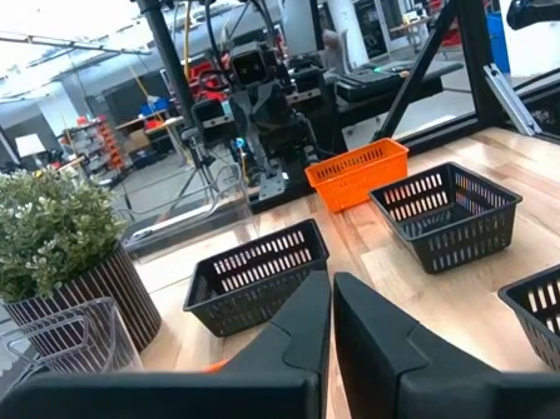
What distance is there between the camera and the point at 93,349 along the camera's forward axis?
1.432 feet

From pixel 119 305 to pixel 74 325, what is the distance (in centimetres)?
4.8

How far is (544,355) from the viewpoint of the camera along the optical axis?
0.257 m

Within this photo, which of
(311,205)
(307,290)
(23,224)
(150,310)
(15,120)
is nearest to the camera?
(307,290)

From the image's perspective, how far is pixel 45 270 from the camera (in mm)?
394

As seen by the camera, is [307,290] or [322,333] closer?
[322,333]

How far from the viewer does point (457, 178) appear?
0.480 meters

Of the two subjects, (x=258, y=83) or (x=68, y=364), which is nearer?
(x=68, y=364)

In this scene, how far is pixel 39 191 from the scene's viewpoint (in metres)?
0.396

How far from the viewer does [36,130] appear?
3.854 metres

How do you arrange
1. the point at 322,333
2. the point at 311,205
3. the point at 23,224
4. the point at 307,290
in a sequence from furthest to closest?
the point at 311,205 → the point at 23,224 → the point at 307,290 → the point at 322,333

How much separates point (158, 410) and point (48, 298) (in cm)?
44.4

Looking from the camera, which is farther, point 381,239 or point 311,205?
point 311,205

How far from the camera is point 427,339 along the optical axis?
0.066 m

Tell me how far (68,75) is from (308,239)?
421.9 centimetres

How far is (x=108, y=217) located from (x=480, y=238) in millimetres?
393

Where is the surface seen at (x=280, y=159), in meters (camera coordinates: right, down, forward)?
(0.001, -0.090, 0.736)

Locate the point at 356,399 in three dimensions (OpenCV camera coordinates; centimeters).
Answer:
(1.5, 3.8, 7.9)

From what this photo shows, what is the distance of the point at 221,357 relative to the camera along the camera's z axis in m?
0.407

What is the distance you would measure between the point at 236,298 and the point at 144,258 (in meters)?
0.349

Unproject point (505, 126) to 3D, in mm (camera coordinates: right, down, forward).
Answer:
(384, -141, 677)

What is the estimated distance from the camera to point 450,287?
0.372m

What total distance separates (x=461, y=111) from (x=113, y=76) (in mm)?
3986
